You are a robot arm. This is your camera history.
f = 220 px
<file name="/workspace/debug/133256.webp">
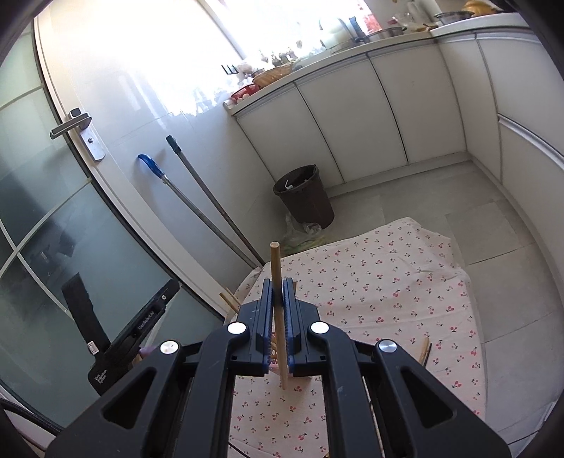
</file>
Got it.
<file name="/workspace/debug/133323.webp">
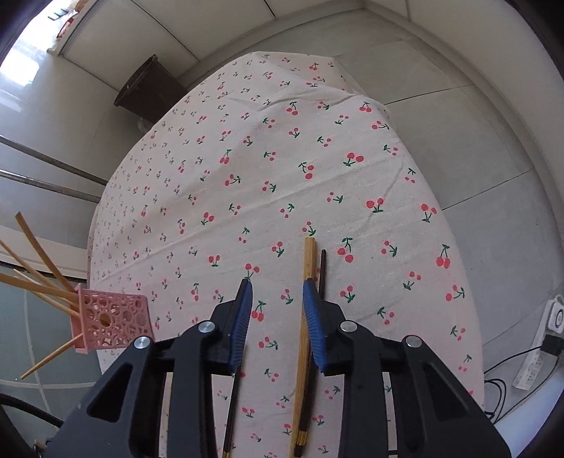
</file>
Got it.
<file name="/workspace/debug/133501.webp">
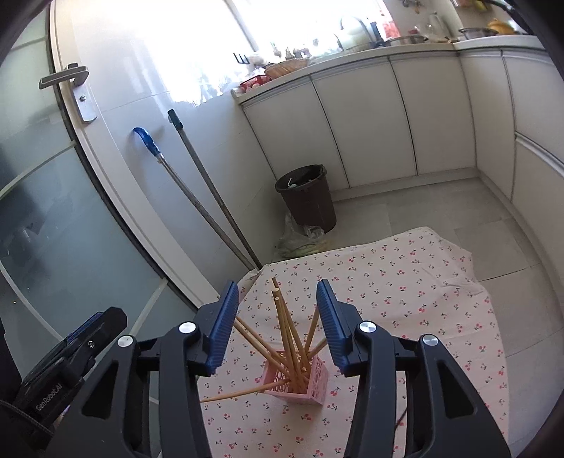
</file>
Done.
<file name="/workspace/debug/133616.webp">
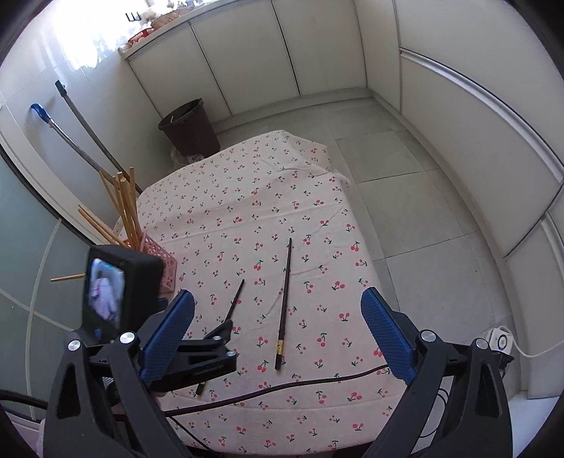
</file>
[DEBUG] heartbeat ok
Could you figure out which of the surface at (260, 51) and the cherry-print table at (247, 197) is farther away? surface at (260, 51)
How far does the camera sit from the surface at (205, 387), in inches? 9.6
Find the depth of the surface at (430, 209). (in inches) 22.5
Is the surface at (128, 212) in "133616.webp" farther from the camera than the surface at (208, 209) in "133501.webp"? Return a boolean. false
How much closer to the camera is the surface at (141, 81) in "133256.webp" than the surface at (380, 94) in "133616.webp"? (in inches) 11.0
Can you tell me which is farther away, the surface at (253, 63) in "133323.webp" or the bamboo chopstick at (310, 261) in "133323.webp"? surface at (253, 63) in "133323.webp"
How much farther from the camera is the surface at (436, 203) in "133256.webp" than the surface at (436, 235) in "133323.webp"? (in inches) 27.4
